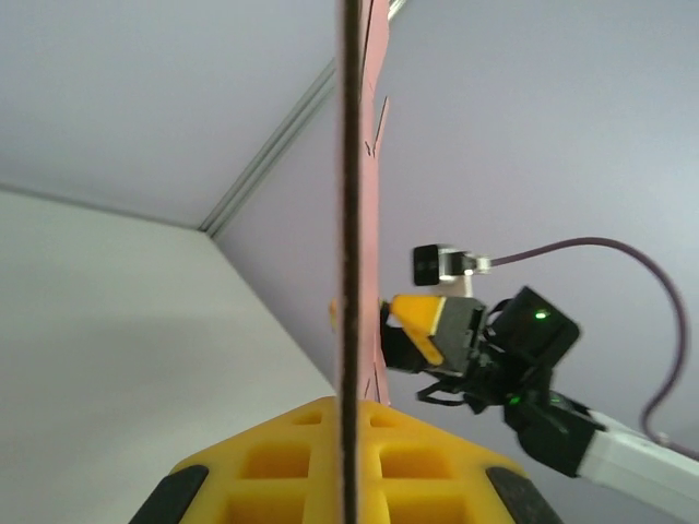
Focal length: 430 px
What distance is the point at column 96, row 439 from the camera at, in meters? 0.380 m
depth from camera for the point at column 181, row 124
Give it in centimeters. 76.7 cm
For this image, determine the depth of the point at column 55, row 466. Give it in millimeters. 339 mm
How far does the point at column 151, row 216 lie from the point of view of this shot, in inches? 33.6 in
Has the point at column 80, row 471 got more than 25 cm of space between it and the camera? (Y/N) Y
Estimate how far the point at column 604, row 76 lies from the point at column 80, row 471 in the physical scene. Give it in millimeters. 826 mm
